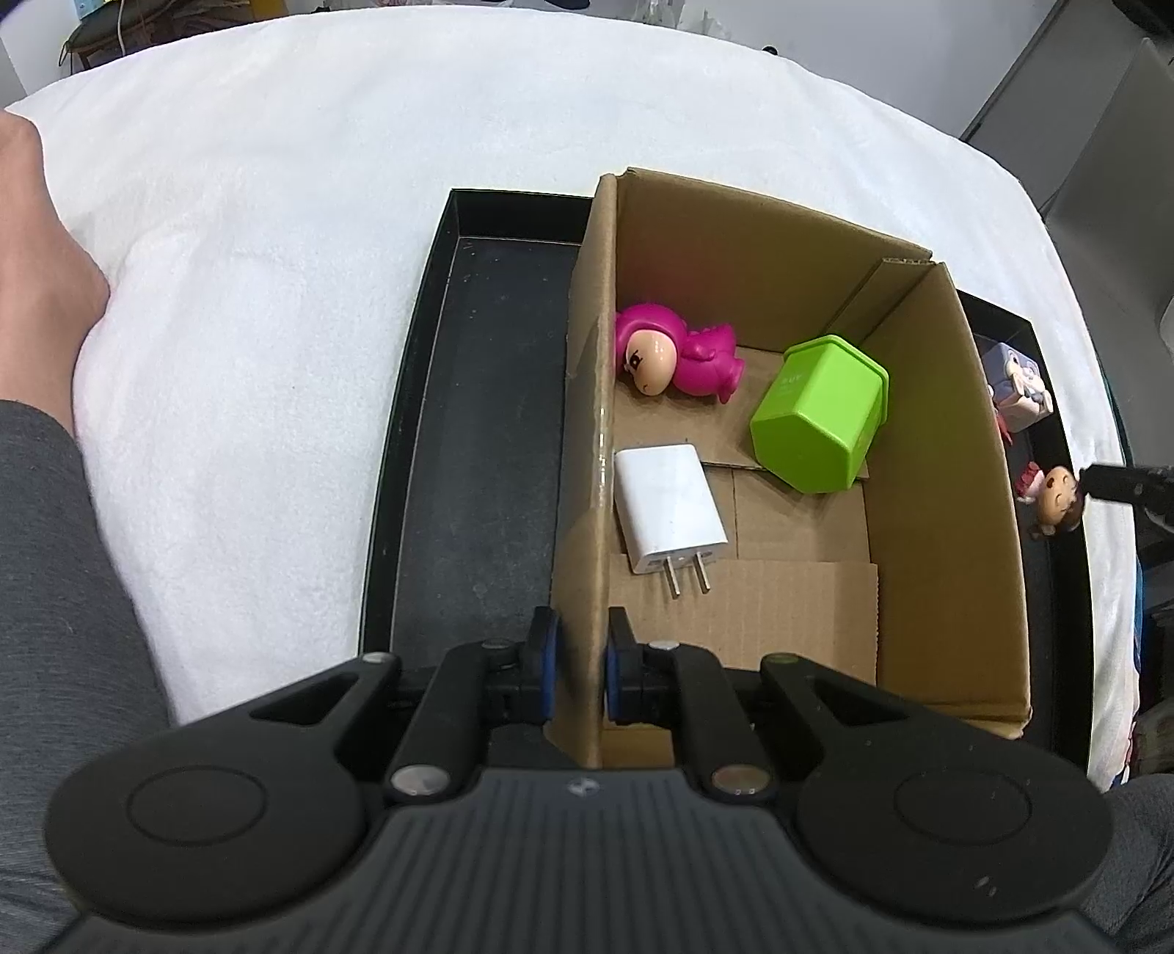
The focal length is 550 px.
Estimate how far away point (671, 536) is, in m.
0.205
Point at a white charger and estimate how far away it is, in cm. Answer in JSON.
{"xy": [670, 518], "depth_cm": 20.9}
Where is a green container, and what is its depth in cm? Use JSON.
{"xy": [813, 428], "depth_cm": 20.2}
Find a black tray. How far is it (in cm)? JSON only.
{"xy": [467, 501], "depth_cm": 23.4}
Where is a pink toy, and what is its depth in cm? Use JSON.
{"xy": [658, 349], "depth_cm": 22.2}
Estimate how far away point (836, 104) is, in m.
0.407
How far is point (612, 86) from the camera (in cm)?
36.3
